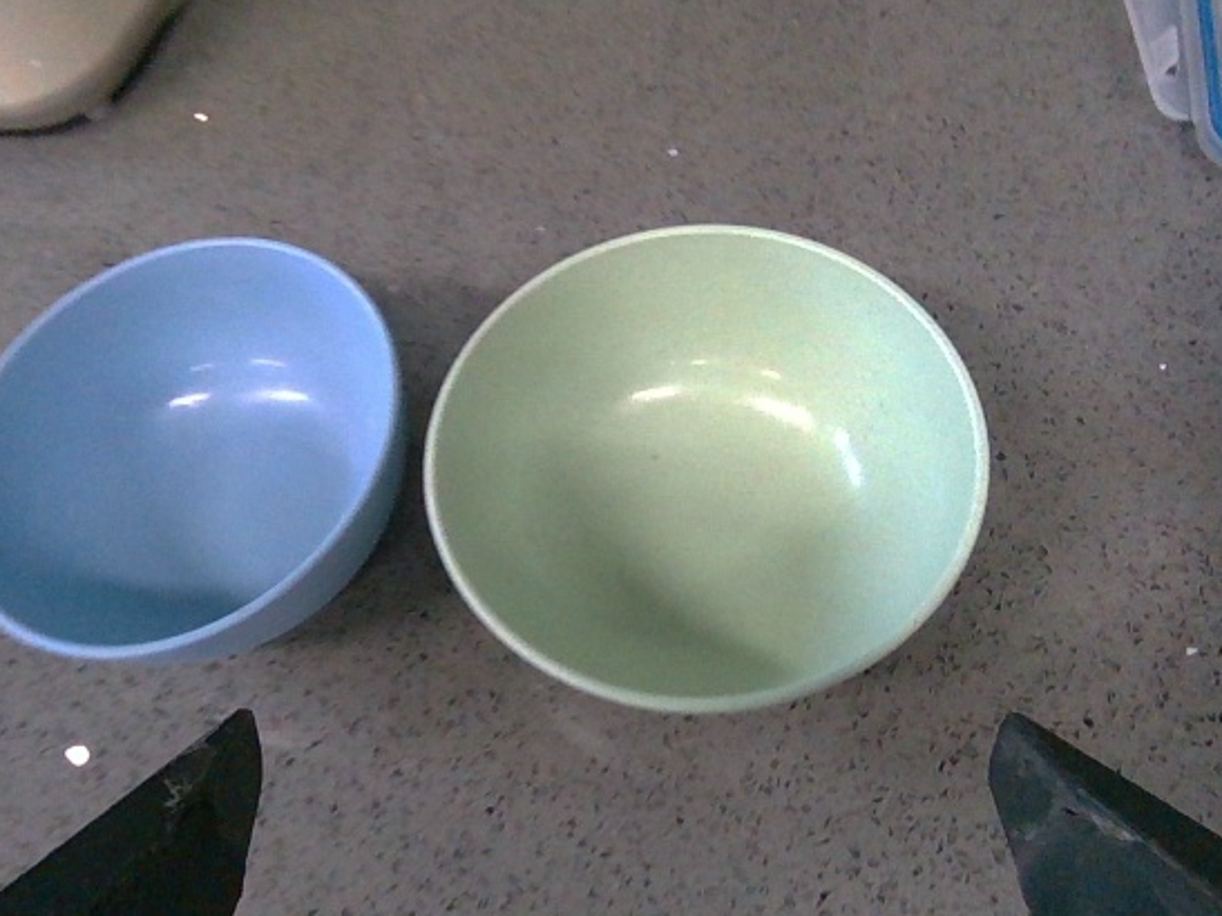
Width-wise, the green bowl comes in at 13.0 cm.
From where the picture was taken, the green bowl is about 27.0 cm away.
